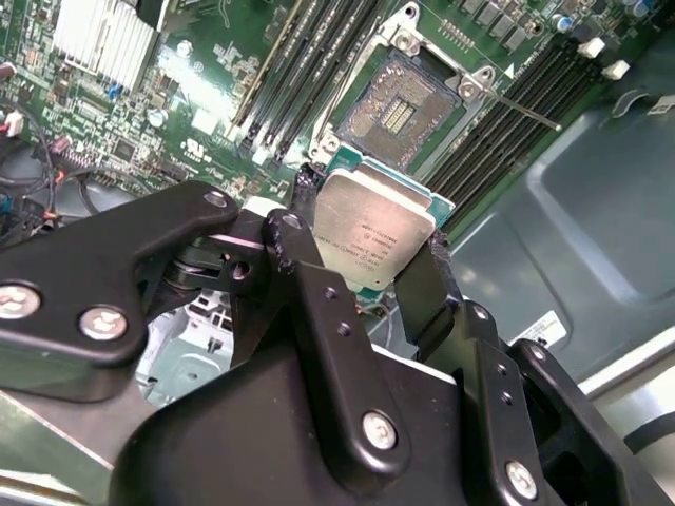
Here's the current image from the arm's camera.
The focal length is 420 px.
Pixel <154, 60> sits 9 inches from the camera.
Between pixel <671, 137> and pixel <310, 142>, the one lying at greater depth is pixel <310, 142>.
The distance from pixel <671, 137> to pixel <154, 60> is 11 inches.
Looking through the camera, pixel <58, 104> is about 10 inches away.
